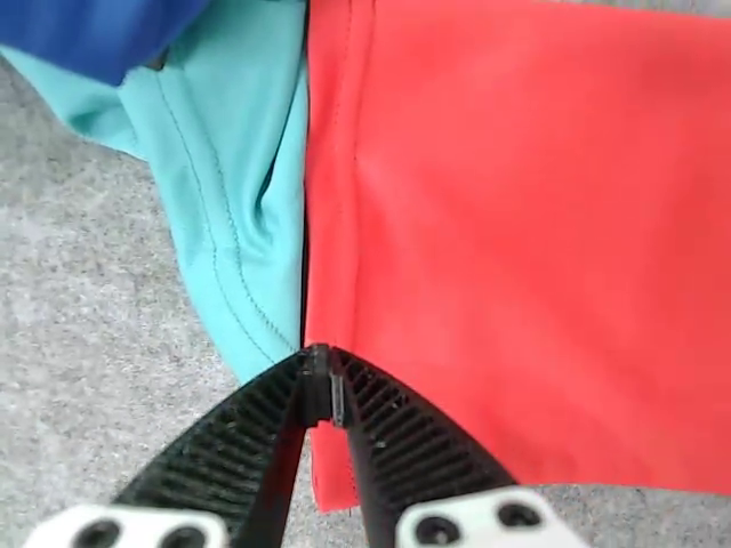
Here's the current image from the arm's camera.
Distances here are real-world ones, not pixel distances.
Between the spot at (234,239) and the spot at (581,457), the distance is 14.2 cm.
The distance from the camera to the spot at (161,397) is 19.0 cm.
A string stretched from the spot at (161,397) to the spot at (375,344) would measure 8.2 cm.
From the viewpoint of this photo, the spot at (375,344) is 17.0 cm away.
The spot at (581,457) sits 18.5 cm from the camera.
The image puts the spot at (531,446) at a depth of 17.9 cm.
